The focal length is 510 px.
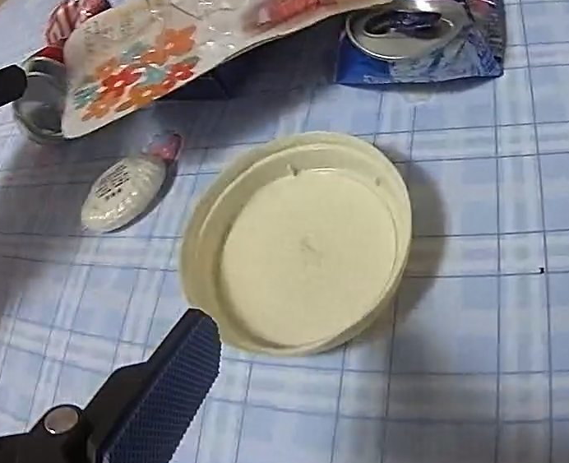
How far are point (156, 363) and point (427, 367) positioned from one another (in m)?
0.09

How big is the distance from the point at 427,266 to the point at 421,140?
0.06 m

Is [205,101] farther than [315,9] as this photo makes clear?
Yes

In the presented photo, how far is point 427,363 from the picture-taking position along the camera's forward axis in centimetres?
15.4

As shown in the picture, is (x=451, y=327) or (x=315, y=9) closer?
(x=451, y=327)

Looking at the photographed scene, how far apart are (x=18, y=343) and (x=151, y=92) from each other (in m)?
0.15

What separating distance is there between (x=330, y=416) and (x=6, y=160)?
0.31 meters

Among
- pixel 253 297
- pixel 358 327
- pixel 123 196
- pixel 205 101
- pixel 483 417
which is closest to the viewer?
pixel 483 417

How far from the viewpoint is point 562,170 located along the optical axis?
165 millimetres

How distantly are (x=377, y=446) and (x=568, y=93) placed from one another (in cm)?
15.8

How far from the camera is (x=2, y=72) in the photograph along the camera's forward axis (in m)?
0.23

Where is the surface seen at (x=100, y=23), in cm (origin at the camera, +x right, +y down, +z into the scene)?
(-11.2, -11.2, 26.2)

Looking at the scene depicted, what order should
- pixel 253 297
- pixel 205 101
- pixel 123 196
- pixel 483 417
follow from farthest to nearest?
pixel 205 101, pixel 123 196, pixel 253 297, pixel 483 417

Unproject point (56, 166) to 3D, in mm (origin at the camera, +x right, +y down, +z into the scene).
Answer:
(-150, -36, 304)

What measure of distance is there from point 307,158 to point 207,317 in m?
0.11

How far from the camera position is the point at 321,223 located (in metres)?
0.20

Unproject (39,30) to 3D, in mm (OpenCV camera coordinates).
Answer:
(-279, -198, 473)

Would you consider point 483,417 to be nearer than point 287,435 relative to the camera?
Yes

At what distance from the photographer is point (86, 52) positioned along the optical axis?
0.25 meters

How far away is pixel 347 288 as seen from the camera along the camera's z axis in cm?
17.7

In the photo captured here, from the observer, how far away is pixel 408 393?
152 mm

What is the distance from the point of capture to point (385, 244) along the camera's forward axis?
17.8 cm

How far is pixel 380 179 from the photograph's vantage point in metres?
0.19
